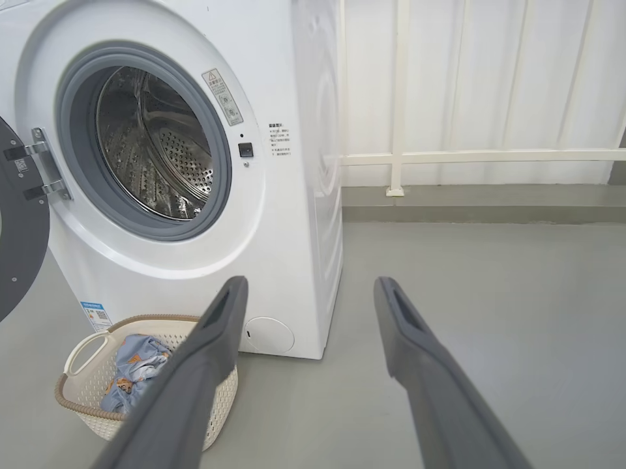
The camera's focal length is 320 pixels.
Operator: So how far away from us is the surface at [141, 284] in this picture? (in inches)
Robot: Looks like 26.1 inches.
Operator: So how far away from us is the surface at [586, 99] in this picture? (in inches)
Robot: Looks like 43.3 inches.
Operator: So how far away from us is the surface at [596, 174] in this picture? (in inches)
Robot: Looks like 50.4 inches.
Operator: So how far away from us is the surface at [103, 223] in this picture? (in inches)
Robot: Looks like 24.8 inches.
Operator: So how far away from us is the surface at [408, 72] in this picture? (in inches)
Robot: Looks like 46.0 inches.
